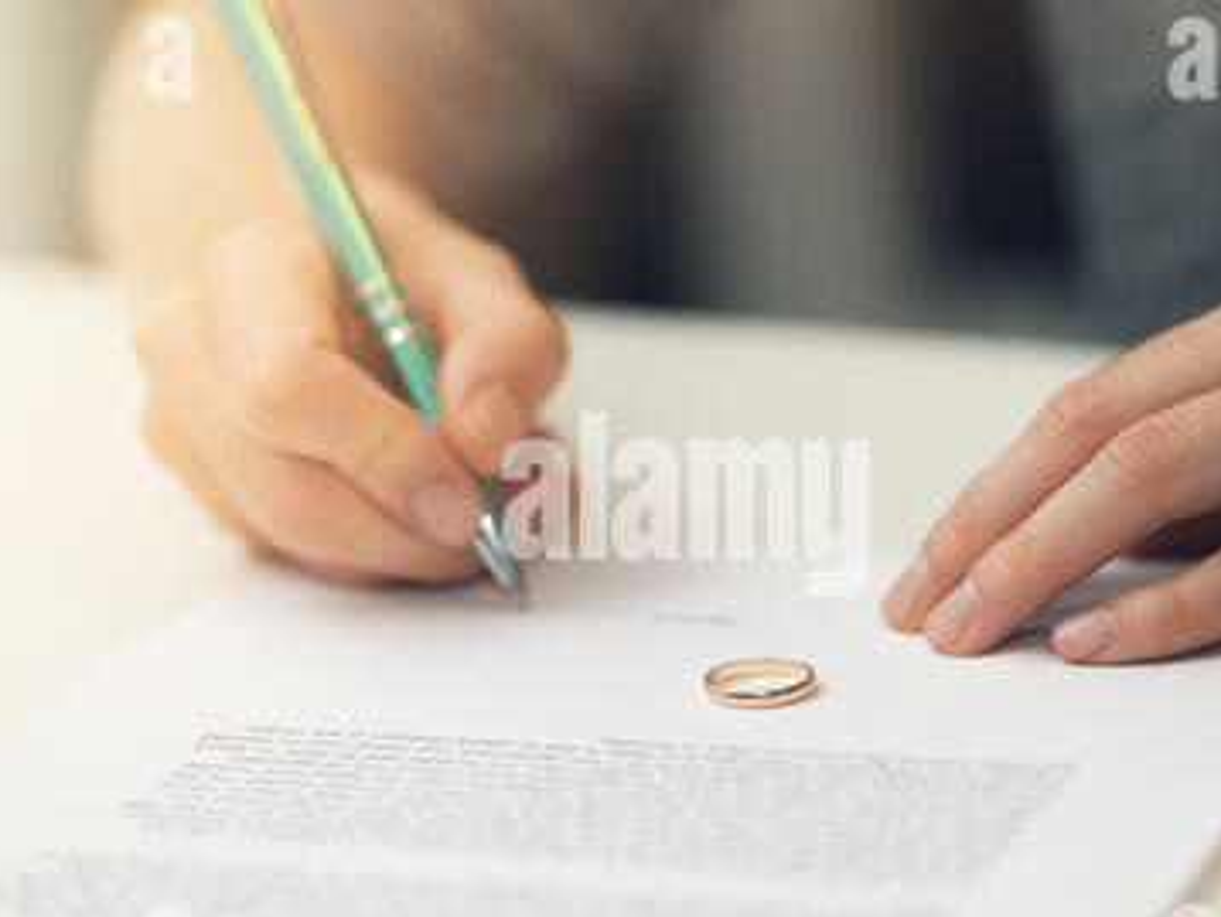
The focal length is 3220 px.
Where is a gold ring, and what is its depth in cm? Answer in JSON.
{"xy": [765, 693], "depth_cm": 56.3}
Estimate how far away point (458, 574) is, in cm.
62.8
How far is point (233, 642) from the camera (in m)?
0.61
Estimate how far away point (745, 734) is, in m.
0.55
